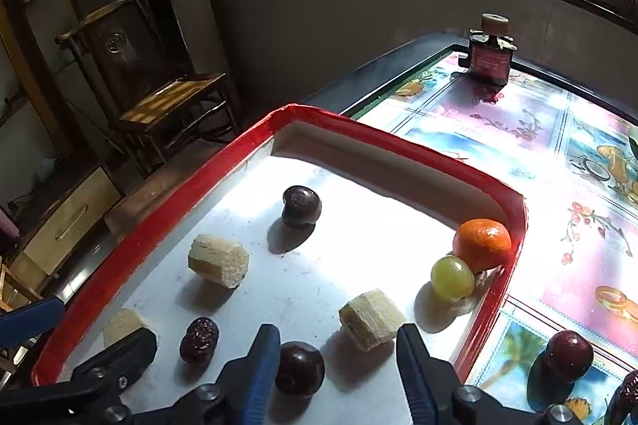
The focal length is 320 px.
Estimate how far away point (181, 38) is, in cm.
118.9
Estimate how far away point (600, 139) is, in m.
0.257
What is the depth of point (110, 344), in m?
0.147
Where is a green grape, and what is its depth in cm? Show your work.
Pixel: (454, 282)
Endpoints: (432, 288), (469, 269)
Size in the image = √((469 − 432)² + (288 − 269)²) = 42 px
Real size ≈ 2.2 cm
Depth = focal length × real size ÷ size in the image = 320 × 2.2 ÷ 42 = 16.8 cm
